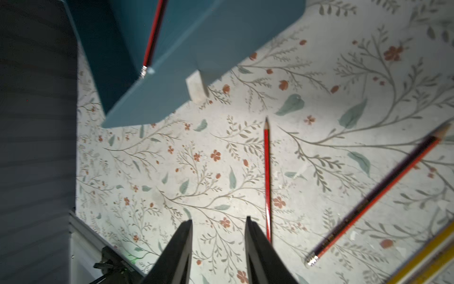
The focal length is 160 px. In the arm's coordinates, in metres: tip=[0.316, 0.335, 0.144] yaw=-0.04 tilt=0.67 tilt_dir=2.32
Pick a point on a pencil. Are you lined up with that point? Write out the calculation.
Pencil: at (380, 189)
Spot straight below the gripper: (268, 181)
Gap right in the picture: about 0.108 m
Gap up in the picture: about 0.004 m
Picture right, in the arm's axes = (cos(yaw), sin(yaw)) = (cos(-0.04), sin(-0.04)) = (0.999, -0.040)
Picture up, in the arm's axes = (-sin(yaw), cos(yaw)) = (0.040, 0.999)
Move = gap right * picture right + gap up * picture up = 0.108 * (0.999, -0.040) + 0.004 * (0.040, 0.999) = (0.108, 0.000) m
Target = tip + move = (0.316, 0.335) + (0.108, 0.000) = (0.424, 0.335) m
Length of the move = sqrt(0.108^2 + 0.000^2) = 0.108 m
Lined up (within 0.02 m)? 0.108 >= 0.02, so no
